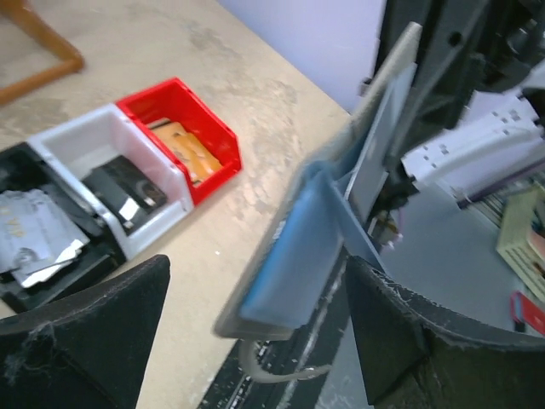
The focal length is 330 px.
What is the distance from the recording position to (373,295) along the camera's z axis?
109 mm

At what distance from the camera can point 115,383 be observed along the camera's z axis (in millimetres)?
97

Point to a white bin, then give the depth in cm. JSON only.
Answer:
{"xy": [60, 149], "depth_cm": 42.6}

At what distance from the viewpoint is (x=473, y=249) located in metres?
0.820

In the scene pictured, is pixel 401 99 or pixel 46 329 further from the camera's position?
pixel 401 99

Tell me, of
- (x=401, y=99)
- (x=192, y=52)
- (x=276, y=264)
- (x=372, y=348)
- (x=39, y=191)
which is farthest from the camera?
(x=192, y=52)

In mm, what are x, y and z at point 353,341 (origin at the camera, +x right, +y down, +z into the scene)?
(129, 224, 552)

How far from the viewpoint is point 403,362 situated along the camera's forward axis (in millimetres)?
84

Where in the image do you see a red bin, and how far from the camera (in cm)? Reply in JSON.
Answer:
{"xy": [213, 145], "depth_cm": 57.1}

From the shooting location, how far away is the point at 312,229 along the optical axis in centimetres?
15.0

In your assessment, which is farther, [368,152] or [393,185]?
[393,185]

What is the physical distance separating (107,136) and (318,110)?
485 millimetres

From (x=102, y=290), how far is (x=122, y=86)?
1.890ft

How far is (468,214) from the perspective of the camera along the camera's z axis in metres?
0.883

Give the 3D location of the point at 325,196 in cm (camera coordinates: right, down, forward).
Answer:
(2.2, -0.5, 14.8)

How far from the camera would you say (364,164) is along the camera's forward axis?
5.79 inches

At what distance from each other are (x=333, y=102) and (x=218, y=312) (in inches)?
23.42

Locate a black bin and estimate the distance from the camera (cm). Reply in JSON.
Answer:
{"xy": [51, 273], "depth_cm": 38.8}

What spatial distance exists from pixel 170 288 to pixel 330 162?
390 millimetres

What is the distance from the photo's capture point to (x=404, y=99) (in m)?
0.182
